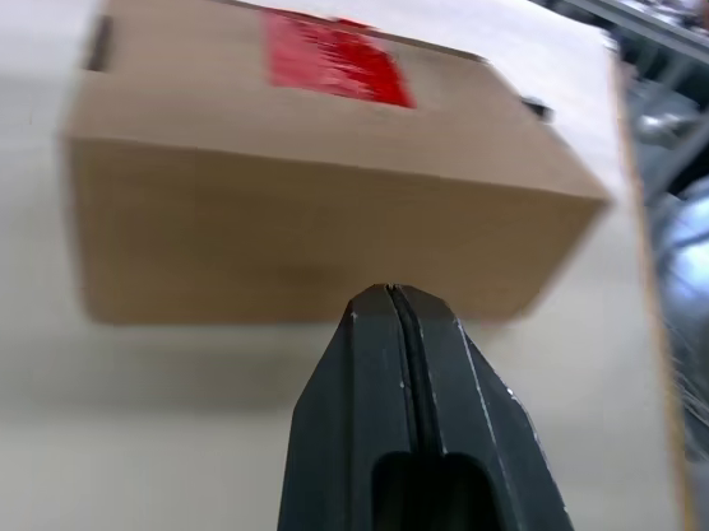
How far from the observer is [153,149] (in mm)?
100

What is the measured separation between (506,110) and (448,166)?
0.211 ft

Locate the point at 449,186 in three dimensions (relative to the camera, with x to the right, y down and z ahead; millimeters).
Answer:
(23, -20, 124)

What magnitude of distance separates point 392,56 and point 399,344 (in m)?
0.140

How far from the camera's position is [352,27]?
0.188 meters

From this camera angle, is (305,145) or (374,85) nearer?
(305,145)

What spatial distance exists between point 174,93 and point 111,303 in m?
0.055

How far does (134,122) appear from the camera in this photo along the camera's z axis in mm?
102

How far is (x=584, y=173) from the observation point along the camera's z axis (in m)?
0.153

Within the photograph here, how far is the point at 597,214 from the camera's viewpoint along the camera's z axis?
14.7 centimetres

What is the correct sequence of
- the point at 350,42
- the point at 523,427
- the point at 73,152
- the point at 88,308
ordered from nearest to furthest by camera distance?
1. the point at 523,427
2. the point at 73,152
3. the point at 88,308
4. the point at 350,42

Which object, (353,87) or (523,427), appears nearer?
(523,427)

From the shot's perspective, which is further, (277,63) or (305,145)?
(277,63)

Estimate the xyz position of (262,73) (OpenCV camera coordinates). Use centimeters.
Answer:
(-2.5, -5.3, 13.8)

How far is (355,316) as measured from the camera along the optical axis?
7.5 centimetres

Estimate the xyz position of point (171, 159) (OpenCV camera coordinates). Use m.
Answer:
(-0.037, -0.021, 0.102)

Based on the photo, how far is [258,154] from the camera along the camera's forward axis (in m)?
0.105

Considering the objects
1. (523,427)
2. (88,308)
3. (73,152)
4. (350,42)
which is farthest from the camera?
(350,42)

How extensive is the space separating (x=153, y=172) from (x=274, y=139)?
0.086 feet

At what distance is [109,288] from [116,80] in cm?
4.9

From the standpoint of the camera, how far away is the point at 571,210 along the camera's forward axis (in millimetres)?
143

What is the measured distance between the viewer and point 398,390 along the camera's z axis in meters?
0.063

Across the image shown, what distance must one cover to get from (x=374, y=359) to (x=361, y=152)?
0.210ft
